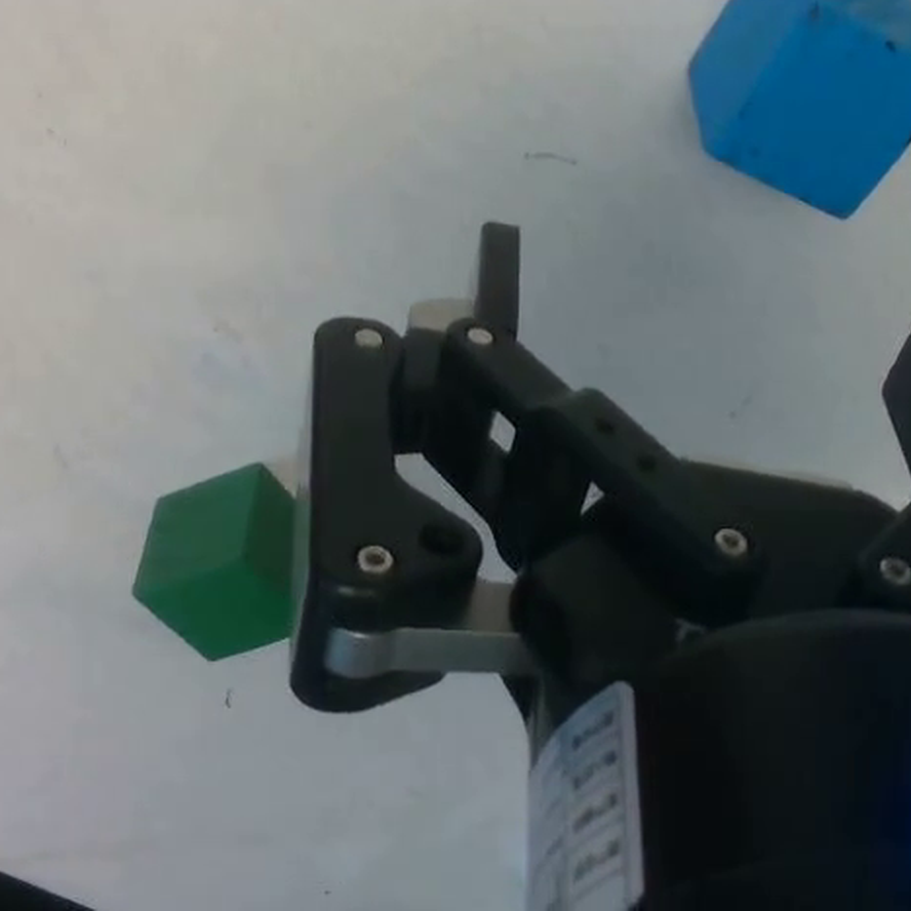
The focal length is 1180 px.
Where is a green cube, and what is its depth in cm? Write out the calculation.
Pixel: (217, 560)
Opposite edges: (212, 478), (212, 660)
Apparent size = 660 − 478 = 182 px
Physical size ≈ 7.2 cm
Depth = focal length × physical size ÷ apparent size = 1180 × 7.2 ÷ 182 = 46.7 cm
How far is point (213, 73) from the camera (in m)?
0.35
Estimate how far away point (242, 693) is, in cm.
57.9
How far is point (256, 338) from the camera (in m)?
0.42
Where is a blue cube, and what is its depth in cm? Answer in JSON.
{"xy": [820, 73], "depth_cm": 30.6}
